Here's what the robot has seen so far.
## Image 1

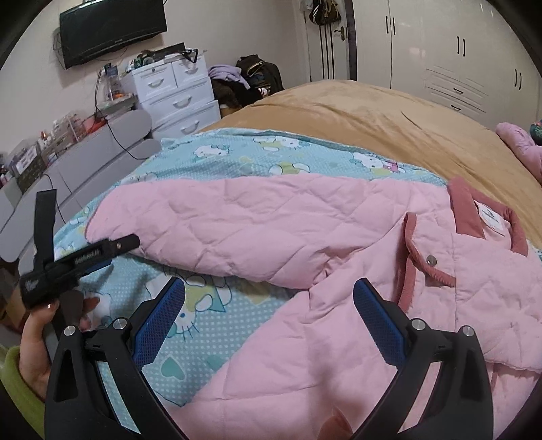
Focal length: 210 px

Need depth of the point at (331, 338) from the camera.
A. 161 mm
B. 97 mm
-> A
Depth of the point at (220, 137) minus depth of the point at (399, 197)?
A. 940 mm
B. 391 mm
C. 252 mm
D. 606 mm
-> C
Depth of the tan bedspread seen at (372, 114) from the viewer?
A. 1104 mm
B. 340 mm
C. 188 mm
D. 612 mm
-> D
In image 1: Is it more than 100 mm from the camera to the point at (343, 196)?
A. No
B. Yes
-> B
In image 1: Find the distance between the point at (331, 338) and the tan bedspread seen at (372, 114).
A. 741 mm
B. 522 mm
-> A
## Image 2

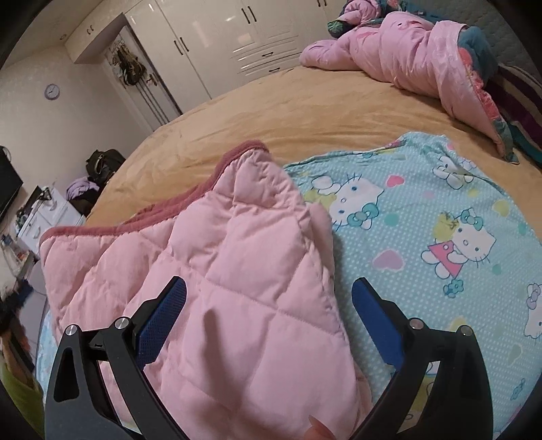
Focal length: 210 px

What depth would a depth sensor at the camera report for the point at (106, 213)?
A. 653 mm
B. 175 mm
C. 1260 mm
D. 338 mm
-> A
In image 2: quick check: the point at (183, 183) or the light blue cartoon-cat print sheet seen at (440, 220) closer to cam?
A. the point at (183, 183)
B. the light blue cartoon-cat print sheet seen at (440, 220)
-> B
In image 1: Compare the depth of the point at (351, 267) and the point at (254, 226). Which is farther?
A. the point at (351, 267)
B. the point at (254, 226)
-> B
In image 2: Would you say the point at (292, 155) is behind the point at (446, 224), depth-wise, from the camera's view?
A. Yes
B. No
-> A
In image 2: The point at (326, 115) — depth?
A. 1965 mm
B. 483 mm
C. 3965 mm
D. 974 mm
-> B
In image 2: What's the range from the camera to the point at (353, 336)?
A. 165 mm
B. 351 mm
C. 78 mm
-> A
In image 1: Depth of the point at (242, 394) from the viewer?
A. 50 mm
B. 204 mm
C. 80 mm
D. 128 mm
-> D
